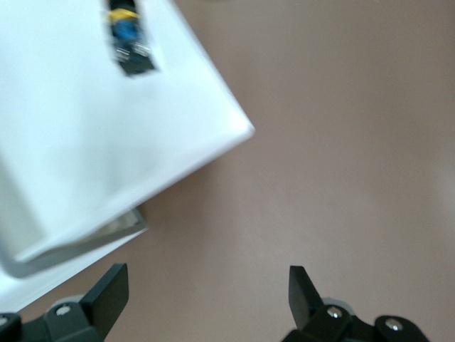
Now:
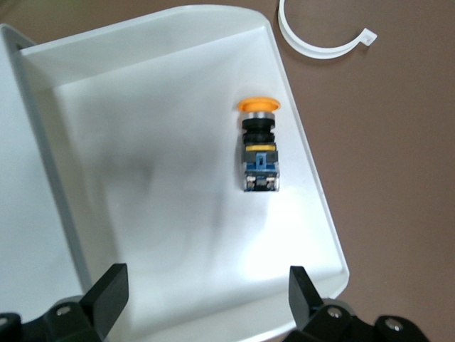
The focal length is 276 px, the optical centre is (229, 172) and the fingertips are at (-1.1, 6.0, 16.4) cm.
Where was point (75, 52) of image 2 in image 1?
out of view
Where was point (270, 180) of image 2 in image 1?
[144, 54]
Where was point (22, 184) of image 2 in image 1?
out of view
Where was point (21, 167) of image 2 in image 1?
out of view
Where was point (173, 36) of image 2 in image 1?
out of view
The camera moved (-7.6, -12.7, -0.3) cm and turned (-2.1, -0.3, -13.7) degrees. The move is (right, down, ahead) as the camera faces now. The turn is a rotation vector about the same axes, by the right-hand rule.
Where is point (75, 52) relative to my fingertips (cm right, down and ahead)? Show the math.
Match in image 1: out of view, so can't triangulate
Estimated depth ~ 22.5 cm
Right of the camera ~ -12.7 cm
Down from the camera ~ -9.9 cm
From the fingertips = (right, down, depth) - fingertips = (-12.7, -9.9, 22.5) - (-1.1, 6.0, 16.4) = (-11.6, -15.9, 6.1) cm
Between the fingers? no
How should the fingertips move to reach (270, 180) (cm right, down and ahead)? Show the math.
Match in image 1: (144, 54)
Lens distortion: small
Corrected for the turn = (144, 54) rotated by (2.1, 0.3, 13.7) degrees = (176, 25)
Parallax in y = 25 - 180 = -155 px
Pixels from centre = 25 - 172 = -147 px
Depth = (focal length * move down - pixels from centre * move ahead) / parallax = (276 * (-12.7) - (-147) * (-0.3)) / (-155) = (-3505.2 - 44.1) / (-155) = -3549.3 / (-155) = 22.9 cm
Right of the camera = (x - centre x) * depth / focal length = (270 - 229) * 22.9 / 276 = 3.4 cm
Down from the camera = (y - centre y) * depth / focal length = (180 - 172) * 22.9 / 276 = 0.7 cm
From the fingertips = (right, down, depth) - fingertips = (3.4, 0.7, 22.9) - (-1.1, 6.0, 16.4) = (4.5, -5.3, 6.5) cm
Between the fingers? no
